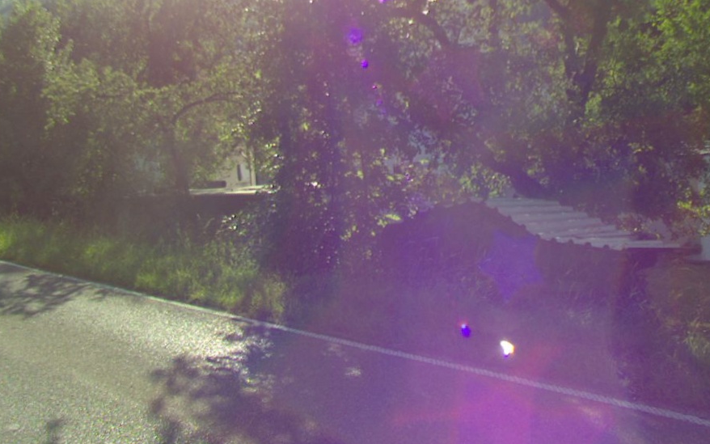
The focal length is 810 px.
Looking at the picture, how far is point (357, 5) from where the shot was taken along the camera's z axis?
29.7ft

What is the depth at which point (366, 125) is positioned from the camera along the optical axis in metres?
10.8

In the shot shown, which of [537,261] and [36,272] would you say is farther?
[36,272]

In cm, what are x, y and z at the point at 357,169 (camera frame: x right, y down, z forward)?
(4, -62, 972)

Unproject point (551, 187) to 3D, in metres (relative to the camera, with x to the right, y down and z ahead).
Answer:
(2.70, -0.47, 11.00)

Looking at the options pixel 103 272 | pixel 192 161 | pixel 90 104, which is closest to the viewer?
pixel 103 272

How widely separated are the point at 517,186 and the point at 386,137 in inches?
144

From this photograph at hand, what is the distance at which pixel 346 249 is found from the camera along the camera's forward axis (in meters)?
9.71

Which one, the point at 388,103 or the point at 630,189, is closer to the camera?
the point at 388,103

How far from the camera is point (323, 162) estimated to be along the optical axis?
32.7ft

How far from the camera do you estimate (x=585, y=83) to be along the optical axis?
1144 centimetres

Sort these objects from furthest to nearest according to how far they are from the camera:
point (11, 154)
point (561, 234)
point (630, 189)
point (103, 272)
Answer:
1. point (11, 154)
2. point (630, 189)
3. point (103, 272)
4. point (561, 234)

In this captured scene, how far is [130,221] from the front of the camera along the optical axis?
15.9 m

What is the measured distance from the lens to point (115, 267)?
947 cm

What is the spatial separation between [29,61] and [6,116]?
1695 mm

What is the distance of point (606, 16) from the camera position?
1165 cm

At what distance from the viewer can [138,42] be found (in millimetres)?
21695

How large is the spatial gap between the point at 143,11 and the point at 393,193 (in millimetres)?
14396

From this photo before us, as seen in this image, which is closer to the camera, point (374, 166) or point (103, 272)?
point (103, 272)

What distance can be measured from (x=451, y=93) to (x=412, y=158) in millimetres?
953

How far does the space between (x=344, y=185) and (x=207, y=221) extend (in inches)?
176

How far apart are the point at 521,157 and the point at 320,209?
8.62 ft

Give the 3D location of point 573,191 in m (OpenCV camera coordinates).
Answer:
(2.82, -0.38, 10.26)
